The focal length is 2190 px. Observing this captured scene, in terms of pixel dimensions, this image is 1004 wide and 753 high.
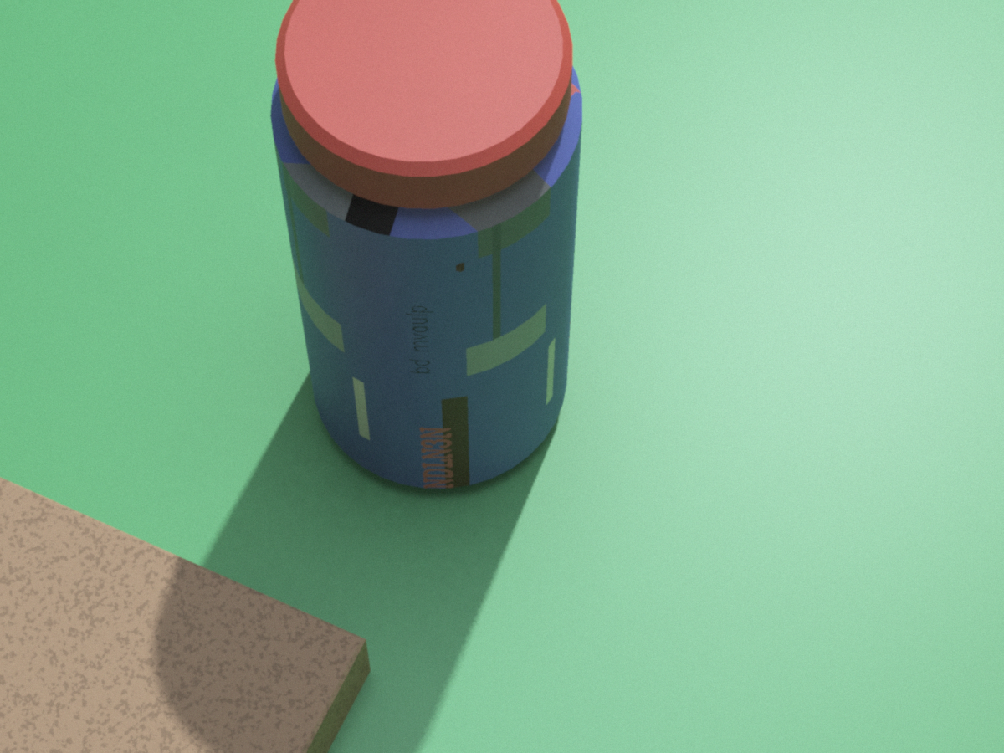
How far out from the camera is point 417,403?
0.484m

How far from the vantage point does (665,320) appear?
551 millimetres

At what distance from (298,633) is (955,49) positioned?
0.244 m

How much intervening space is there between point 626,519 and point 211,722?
112mm

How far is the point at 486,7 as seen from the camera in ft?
1.394

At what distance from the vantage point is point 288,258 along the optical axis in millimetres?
559

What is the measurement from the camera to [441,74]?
0.417 m

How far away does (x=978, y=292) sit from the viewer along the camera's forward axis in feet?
1.820

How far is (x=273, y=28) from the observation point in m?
0.594

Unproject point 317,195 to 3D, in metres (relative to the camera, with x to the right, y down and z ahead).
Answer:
(-0.036, -0.035, 0.427)

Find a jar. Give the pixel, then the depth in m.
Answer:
(432, 225), 0.423 m

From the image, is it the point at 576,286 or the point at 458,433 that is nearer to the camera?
the point at 458,433

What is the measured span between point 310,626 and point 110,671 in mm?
45

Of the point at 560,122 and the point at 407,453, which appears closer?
the point at 560,122

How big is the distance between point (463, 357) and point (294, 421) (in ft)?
0.274

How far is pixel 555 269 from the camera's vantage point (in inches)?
18.16

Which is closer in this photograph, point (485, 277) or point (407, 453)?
point (485, 277)

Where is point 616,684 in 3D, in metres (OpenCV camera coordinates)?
(0.026, 0.071, 0.505)
